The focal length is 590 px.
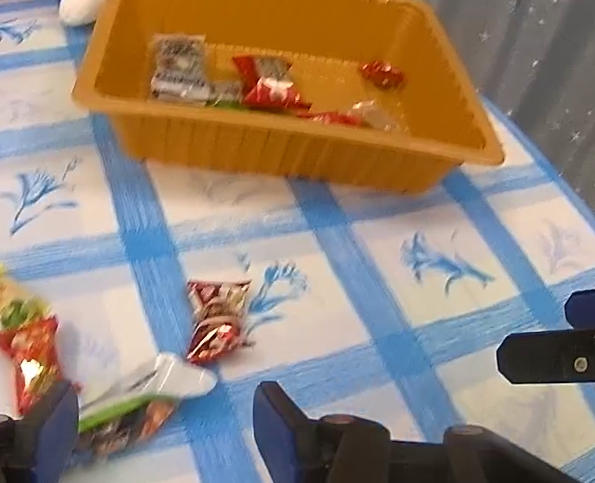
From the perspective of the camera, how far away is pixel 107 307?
0.302m

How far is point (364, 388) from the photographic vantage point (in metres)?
0.305

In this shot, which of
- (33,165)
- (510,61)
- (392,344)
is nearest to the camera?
(392,344)

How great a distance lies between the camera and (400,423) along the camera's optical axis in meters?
0.295

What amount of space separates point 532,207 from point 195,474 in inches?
12.95

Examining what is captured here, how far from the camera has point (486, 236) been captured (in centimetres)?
40.7

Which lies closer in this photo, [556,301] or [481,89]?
[556,301]

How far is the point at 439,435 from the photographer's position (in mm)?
295

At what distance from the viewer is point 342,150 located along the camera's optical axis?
0.369m

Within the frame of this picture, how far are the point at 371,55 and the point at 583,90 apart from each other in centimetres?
85.2

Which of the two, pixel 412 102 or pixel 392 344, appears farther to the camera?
pixel 412 102

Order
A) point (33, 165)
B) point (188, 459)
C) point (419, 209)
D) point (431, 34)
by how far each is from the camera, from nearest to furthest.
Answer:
point (188, 459), point (33, 165), point (419, 209), point (431, 34)

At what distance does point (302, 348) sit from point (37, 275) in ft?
0.500

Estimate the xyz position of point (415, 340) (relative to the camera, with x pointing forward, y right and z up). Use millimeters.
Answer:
(333, 69, -56)

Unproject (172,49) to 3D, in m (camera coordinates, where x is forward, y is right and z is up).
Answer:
(0.432, -0.092, 0.149)

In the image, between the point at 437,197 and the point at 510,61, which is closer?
the point at 437,197

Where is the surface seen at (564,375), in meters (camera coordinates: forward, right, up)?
(0.195, 0.099, -0.047)

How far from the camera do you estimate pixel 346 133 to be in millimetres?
343

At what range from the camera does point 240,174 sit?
0.394m

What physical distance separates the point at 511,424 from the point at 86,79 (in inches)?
12.53

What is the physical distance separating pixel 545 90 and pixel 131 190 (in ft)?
3.402

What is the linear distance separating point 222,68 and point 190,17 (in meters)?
0.055

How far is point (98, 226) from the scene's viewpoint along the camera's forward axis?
338 millimetres
